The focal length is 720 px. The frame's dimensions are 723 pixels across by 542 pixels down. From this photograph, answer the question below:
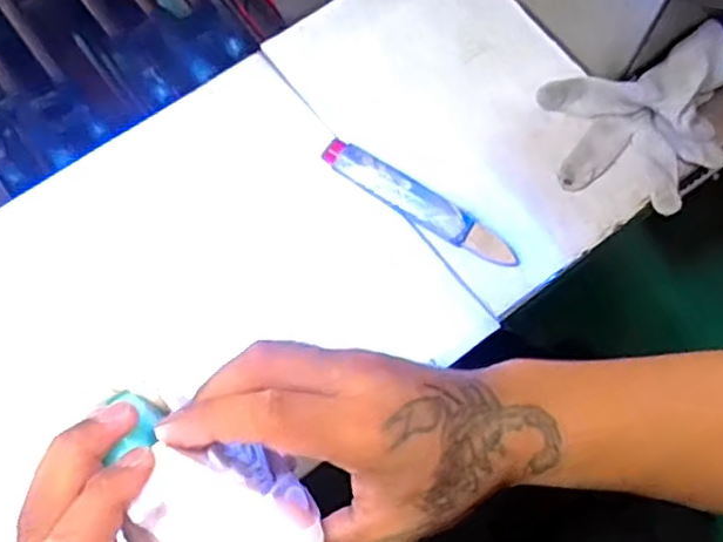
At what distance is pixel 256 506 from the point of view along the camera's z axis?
0.309 m

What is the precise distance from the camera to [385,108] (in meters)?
0.579

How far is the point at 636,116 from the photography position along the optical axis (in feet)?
1.828

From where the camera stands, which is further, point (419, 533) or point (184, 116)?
point (184, 116)

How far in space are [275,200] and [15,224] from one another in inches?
7.51

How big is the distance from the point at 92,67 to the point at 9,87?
0.070 m

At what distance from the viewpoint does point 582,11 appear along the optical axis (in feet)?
1.749

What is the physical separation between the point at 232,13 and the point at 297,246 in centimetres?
25.7

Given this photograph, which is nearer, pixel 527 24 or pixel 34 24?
pixel 527 24

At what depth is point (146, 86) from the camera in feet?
2.065

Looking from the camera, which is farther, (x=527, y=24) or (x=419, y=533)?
(x=527, y=24)

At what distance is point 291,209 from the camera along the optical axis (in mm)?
548

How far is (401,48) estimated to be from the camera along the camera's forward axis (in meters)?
0.584

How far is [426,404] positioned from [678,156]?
0.360 meters

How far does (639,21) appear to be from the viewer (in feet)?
1.626

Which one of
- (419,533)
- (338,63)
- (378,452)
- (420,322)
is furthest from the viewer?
(338,63)

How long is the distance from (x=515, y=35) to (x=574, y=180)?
13.6 cm

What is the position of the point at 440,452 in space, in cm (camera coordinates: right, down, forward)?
(3.4, 7.7, 30.4)

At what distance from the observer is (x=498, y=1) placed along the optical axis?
597mm

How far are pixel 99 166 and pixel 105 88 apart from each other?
0.345ft

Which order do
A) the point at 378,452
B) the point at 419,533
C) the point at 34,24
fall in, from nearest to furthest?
1. the point at 378,452
2. the point at 419,533
3. the point at 34,24

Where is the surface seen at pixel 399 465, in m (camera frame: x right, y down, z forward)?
(0.016, 0.080, 0.296)

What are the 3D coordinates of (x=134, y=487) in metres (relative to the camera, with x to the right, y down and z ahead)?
(-0.085, 0.081, 0.273)
